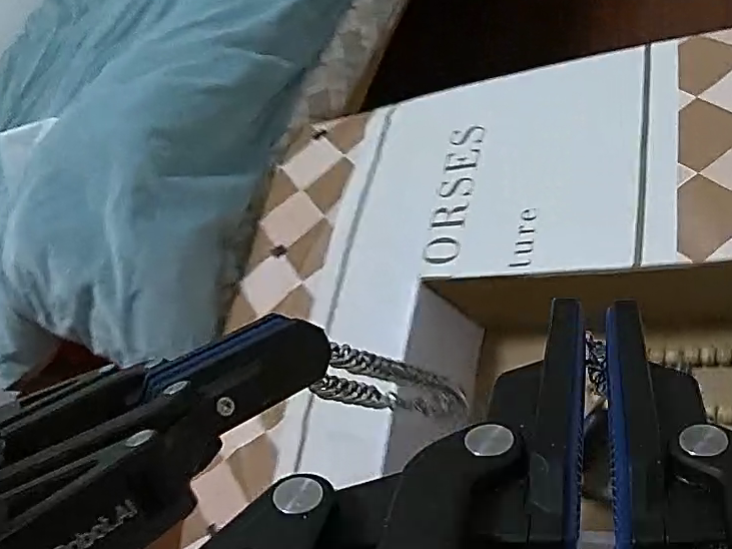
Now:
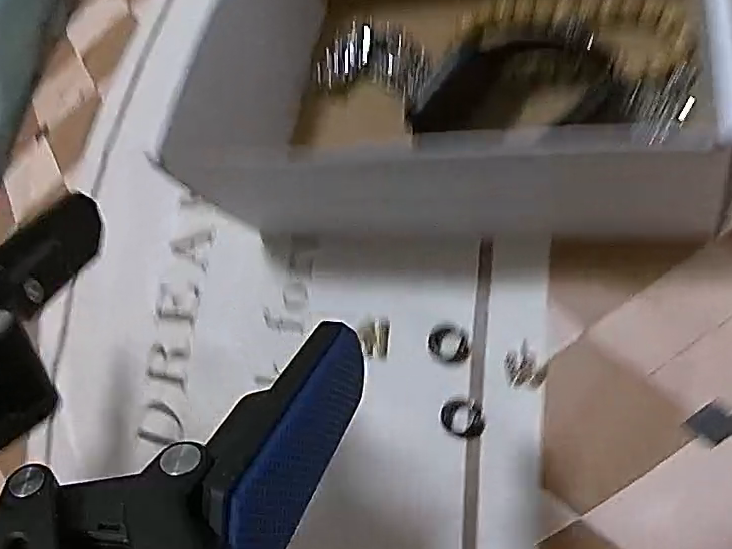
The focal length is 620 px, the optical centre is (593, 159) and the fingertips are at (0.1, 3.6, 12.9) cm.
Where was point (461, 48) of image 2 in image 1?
[593, 419]
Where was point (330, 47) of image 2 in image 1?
[490, 372]
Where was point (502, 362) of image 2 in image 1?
out of view
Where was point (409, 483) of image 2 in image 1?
out of view
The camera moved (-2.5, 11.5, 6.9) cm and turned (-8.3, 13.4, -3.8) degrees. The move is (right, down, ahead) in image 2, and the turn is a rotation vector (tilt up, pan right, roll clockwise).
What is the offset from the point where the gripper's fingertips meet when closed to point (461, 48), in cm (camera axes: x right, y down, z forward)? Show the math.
Match in image 1: (593, 419)
Lens distortion: too large to triangulate
Estimated depth ≈ 20.7 cm
Right of the camera = (x - centre x) × depth / focal length = (461 - 593) × 20.7 / 620 = -4.4 cm
Down from the camera = (y - centre y) × depth / focal length = (48 - 159) × 20.7 / 620 = -3.7 cm
Offset = (right, down, depth) - fingertips = (-4.4, -3.7, 20.7) - (0.1, 3.6, 12.9) = (-4.5, -7.3, 7.8) cm
Between the fingers? no
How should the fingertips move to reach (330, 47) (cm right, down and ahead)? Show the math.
Match in image 1: (490, 372)
Lens distortion: too large to triangulate
Estimated depth ≈ 25.3 cm
Right of the camera ≈ -11.6 cm
Down from the camera ≈ -5.0 cm
Offset = (right, down, depth) - fingertips = (-11.6, -5.0, 25.3) - (0.1, 3.6, 12.9) = (-11.7, -8.6, 12.4) cm
Between the fingers? no
